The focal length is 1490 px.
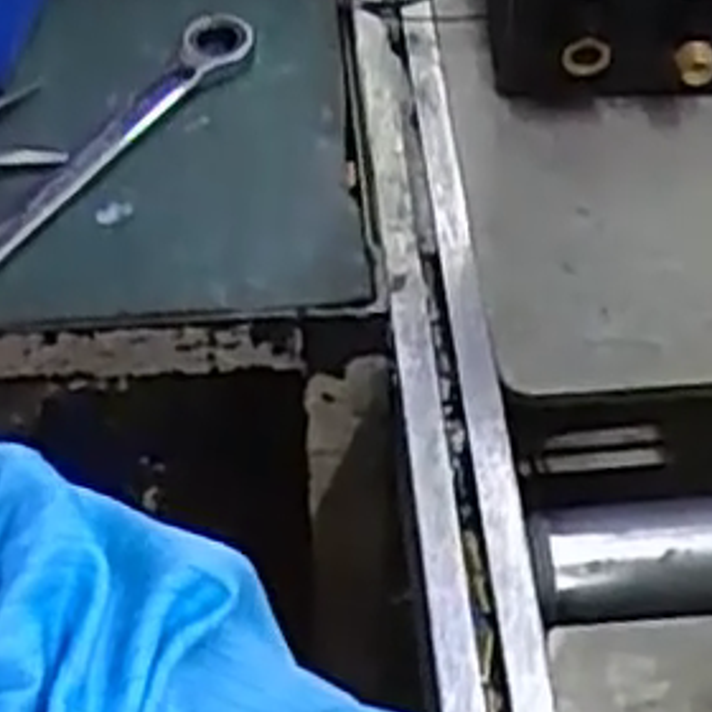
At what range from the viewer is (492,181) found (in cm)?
68.2

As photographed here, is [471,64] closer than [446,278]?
No

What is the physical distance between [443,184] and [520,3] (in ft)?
0.311

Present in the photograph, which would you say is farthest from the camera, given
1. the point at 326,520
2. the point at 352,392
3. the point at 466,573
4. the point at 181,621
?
the point at 326,520

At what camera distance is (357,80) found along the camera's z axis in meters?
0.703

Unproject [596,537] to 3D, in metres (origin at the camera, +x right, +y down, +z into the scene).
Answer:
(0.093, 0.070, 0.582)

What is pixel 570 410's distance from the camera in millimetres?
607

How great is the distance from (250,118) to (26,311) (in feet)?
0.473

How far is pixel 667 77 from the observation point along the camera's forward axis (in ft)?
2.294

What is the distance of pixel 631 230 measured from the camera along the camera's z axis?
0.654 metres

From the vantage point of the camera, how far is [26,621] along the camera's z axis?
295mm

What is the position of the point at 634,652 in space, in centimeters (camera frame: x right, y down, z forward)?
(9.9, 10.5, 54.0)

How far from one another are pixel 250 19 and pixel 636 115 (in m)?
0.191

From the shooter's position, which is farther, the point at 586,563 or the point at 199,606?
the point at 586,563

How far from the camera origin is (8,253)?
0.619 metres

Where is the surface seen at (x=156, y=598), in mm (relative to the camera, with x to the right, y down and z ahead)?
(-41, 49, 305)

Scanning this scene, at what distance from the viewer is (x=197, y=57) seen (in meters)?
0.686

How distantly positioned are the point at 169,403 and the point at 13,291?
82 mm

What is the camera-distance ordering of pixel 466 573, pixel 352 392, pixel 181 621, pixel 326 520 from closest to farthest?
pixel 181 621 → pixel 466 573 → pixel 352 392 → pixel 326 520

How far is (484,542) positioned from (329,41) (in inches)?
10.50

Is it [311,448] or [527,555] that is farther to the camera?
[311,448]

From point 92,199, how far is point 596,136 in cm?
23.2

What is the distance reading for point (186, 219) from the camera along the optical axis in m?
0.636
